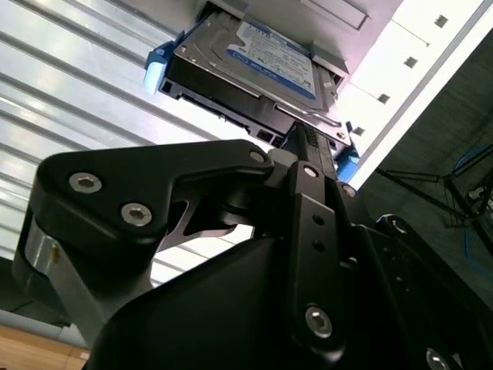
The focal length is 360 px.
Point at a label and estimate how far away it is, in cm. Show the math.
Pixel: (267, 52)
Opposite edges: (236, 35), (313, 77)
Apparent span = √((313 − 236)² + (77 − 35)²) = 88 px
Physical span ≈ 5.8 cm
Depth = focal length × physical span / apparent span = 360 × 5.8 / 88 = 23.7 cm
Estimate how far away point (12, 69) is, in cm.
32.6
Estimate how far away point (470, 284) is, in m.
1.68
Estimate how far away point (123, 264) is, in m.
0.07
